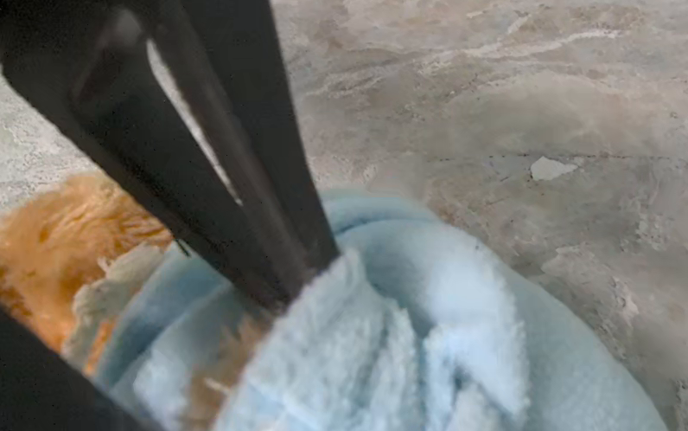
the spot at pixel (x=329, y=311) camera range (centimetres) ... 8
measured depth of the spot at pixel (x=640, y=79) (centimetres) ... 29
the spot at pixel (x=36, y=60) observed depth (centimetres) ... 11
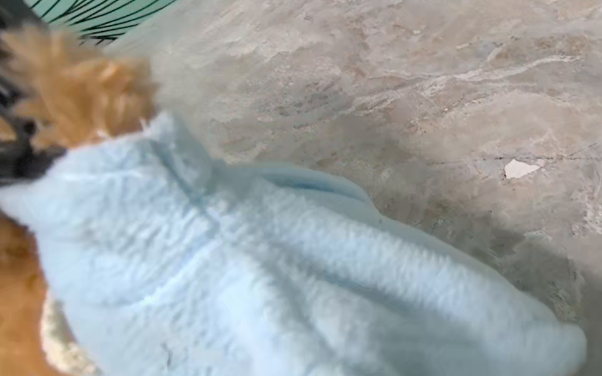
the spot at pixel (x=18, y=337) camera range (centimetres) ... 13
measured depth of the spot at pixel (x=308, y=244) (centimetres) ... 9
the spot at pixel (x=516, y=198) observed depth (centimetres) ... 23
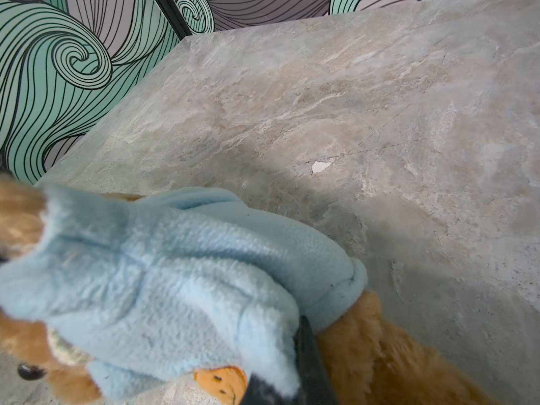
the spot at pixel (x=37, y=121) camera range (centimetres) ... 51
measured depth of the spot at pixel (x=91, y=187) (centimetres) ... 40
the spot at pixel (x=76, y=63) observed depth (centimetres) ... 54
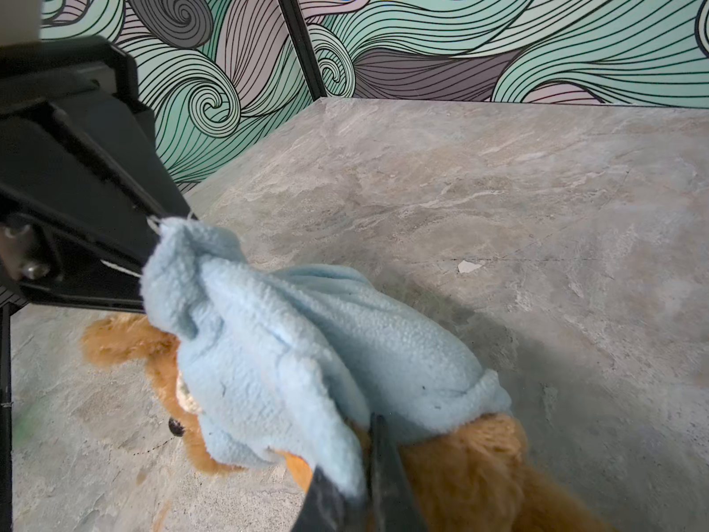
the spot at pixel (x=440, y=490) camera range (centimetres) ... 9
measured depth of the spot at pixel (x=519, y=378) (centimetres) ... 21
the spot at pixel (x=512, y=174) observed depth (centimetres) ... 35
